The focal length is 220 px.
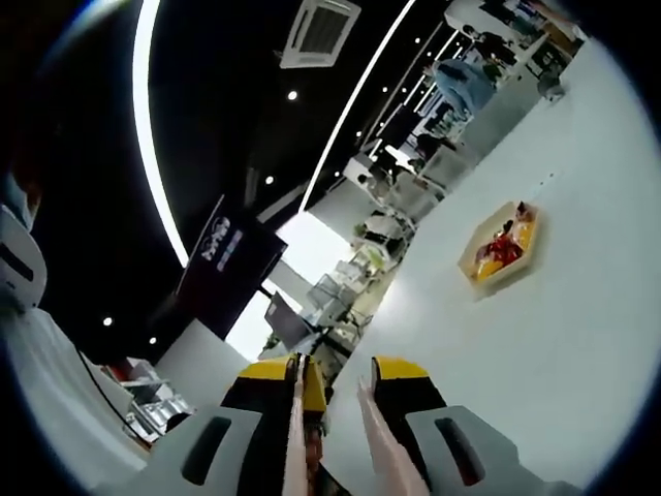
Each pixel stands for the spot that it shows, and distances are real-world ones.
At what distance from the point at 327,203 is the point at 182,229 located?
4.36m

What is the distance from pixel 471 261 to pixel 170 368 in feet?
16.77

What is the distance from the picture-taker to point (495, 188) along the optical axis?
515mm

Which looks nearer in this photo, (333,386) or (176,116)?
(333,386)

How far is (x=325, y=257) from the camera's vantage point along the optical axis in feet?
18.96

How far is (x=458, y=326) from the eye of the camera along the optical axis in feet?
1.08

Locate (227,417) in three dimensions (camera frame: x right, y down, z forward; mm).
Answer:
(-33, 50, 48)

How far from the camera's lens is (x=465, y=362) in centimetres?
25.2

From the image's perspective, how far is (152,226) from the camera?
2.06 metres

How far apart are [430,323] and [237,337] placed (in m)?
4.48

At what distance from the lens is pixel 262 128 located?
2.59 metres

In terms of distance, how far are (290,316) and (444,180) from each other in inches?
69.51

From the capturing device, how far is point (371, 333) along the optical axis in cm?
68.4

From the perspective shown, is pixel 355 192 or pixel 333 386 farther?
pixel 355 192

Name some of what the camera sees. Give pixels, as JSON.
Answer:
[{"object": "surrounding tabletop", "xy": [537, 351]}]

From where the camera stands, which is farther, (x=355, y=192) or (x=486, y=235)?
(x=355, y=192)

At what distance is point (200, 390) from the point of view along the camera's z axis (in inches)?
123.50

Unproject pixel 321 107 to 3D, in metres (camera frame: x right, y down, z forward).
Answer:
(-0.224, -2.578, 3.180)
